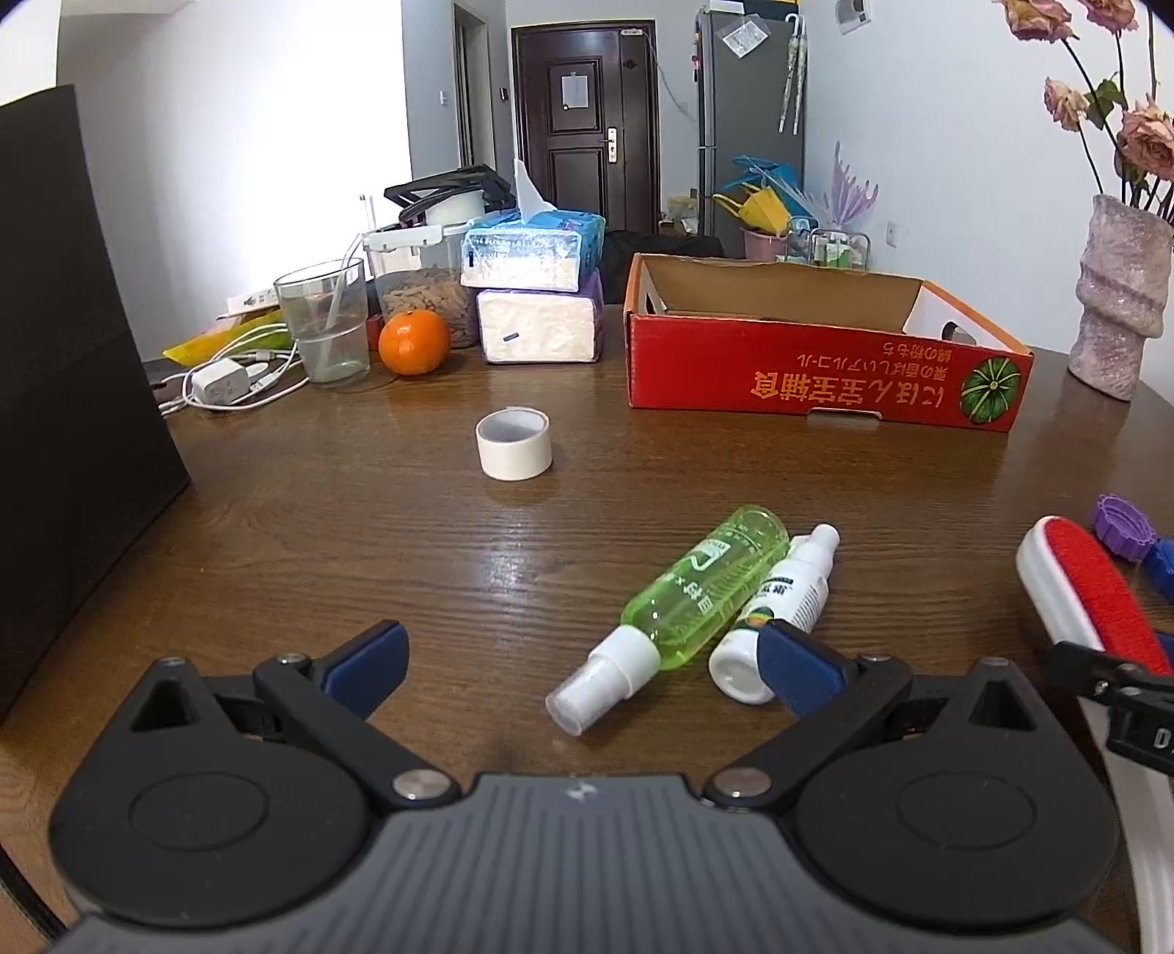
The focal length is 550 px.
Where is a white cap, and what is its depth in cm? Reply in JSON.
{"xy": [625, 660], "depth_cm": 18.2}
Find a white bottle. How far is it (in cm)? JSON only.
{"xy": [792, 594], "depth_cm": 19.7}
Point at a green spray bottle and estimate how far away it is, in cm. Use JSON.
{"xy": [687, 607], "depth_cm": 19.6}
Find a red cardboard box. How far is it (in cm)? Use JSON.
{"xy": [719, 336], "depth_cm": 34.4}
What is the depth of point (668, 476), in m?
0.317
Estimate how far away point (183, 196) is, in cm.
225.3
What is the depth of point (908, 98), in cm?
119.6
